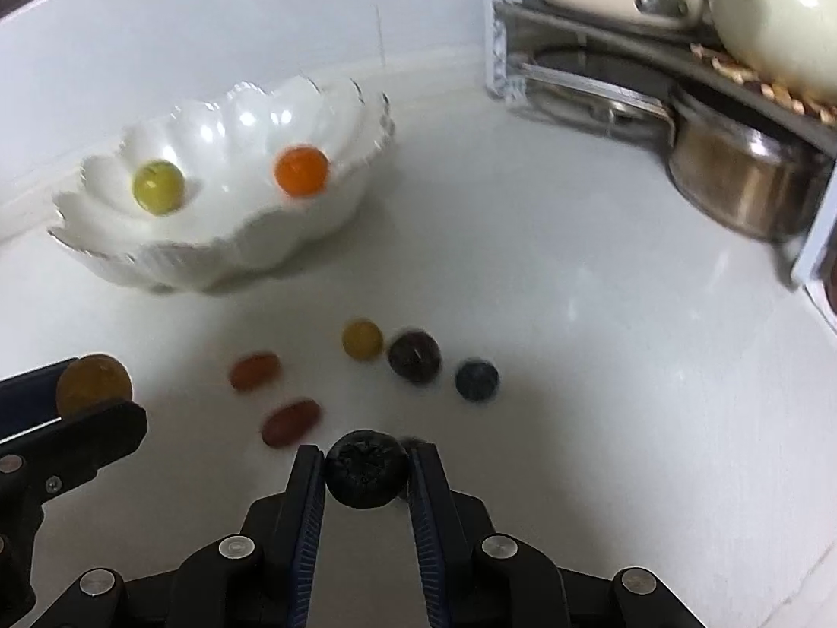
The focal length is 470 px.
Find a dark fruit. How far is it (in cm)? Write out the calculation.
Pixel: (364, 467)
Opposite edges: (366, 429), (366, 509)
Span in the image = 509 - 429 = 80 px
Actual span ≈ 2.1 cm
Depth = focal length · actual span / span in the image = 470 · 2.1 / 80 = 12.3 cm
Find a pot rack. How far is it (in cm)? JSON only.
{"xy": [694, 60], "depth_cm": 25.1}
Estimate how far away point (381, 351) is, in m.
0.25
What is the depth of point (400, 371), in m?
0.24
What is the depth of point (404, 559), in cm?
18.2
